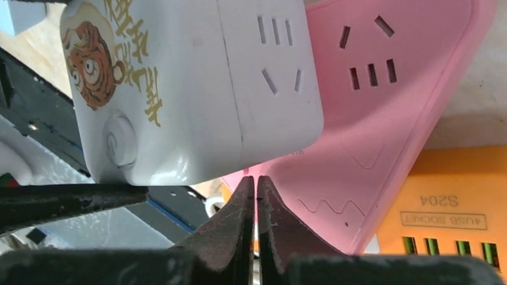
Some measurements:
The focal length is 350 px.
Is it accurate to tell a viewer of this photo that the pink power strip sits on the left side of the white cube adapter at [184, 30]? Answer in JSON. -> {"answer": "no"}
With the camera turned upside down around its lens axis, which side of the white cube adapter would the pink power strip be on, right or left? Answer in JSON. -> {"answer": "left"}
